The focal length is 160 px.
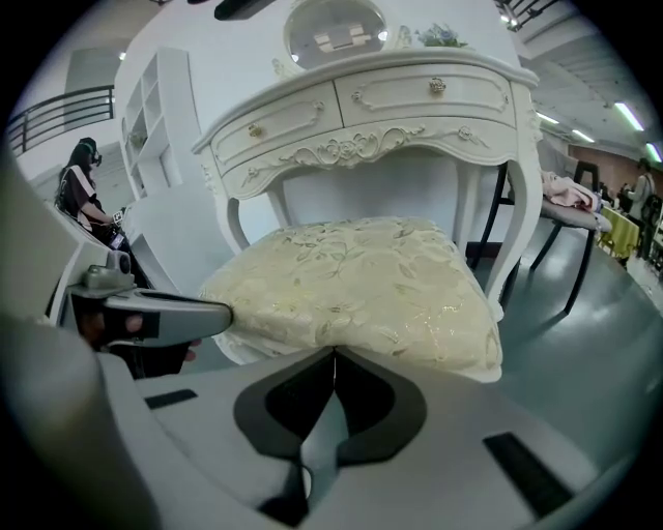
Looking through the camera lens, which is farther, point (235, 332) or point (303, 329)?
point (235, 332)

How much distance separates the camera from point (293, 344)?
0.118 metres

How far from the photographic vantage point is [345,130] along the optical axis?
0.279m

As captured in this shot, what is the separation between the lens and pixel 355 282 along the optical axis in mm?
131

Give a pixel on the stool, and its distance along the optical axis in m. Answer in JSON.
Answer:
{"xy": [357, 286], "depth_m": 0.128}

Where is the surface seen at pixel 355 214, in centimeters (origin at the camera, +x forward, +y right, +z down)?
(82.5, 11.9, -28.7)

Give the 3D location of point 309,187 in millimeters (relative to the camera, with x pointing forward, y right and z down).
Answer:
(785, -133, -429)

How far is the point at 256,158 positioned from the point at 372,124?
0.294 meters

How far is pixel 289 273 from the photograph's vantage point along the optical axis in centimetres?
15.2

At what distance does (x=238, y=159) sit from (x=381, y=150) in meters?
0.368

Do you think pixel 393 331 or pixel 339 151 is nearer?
pixel 393 331

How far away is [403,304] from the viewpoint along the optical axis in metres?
0.111

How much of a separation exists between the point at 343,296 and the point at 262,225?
1.052 metres

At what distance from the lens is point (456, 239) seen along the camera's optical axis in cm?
68.2

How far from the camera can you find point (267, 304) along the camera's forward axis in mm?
128

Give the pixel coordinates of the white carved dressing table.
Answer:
(383,114)

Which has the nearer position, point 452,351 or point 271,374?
point 271,374

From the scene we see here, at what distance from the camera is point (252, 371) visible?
6.2 cm

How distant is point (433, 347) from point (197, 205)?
124.9 cm
